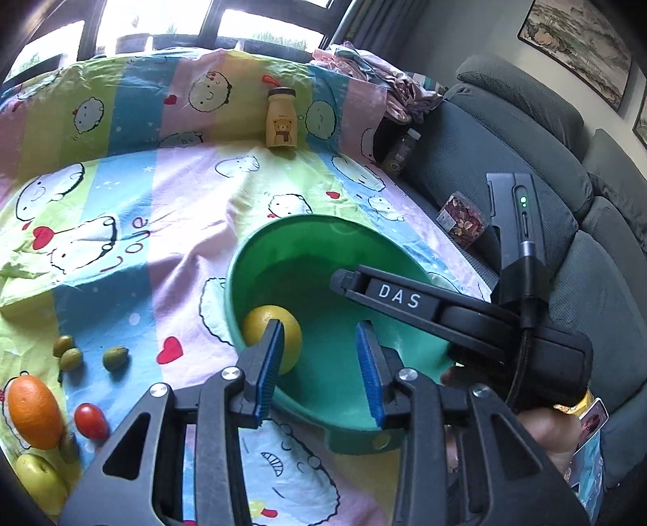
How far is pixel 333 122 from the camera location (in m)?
0.59

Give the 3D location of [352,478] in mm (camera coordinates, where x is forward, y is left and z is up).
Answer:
(144, -22, -172)

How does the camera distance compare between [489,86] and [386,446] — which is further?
[489,86]

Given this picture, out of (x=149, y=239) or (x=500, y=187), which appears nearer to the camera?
(x=500, y=187)

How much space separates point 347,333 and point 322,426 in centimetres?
14.2

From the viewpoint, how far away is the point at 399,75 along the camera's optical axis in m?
0.58

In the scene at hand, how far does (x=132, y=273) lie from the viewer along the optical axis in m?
0.18

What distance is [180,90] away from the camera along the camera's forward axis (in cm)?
34.3

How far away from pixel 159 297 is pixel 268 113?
434 mm

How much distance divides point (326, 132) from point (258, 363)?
25.31 inches

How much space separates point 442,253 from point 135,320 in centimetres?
52.9

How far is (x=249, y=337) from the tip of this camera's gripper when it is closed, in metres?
0.06

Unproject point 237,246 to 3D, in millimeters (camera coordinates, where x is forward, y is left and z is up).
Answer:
(282, 104, 22)

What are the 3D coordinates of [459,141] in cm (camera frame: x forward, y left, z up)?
(60.9, -41.3, 37.7)

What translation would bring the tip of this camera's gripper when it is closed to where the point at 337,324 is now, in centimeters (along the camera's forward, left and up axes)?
(12.4, -1.3, -2.7)

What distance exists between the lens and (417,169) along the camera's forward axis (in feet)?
2.20

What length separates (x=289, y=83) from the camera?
46.3cm

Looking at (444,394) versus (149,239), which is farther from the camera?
(149,239)

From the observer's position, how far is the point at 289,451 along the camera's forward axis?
0.13m

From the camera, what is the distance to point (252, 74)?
40.9 centimetres

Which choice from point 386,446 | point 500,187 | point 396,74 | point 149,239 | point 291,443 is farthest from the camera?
point 396,74

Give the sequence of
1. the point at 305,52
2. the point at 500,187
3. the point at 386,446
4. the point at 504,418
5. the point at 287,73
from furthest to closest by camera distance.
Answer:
the point at 305,52
the point at 287,73
the point at 386,446
the point at 500,187
the point at 504,418

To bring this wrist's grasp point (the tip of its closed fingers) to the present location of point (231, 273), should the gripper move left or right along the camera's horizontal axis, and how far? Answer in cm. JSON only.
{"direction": "left", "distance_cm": 6.1}

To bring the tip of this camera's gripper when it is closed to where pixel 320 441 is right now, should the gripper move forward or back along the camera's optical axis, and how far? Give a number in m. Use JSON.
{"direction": "forward", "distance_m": 0.031}

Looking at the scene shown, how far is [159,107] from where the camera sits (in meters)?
0.33

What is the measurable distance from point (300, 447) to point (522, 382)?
0.15m

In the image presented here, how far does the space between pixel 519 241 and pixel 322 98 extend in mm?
625
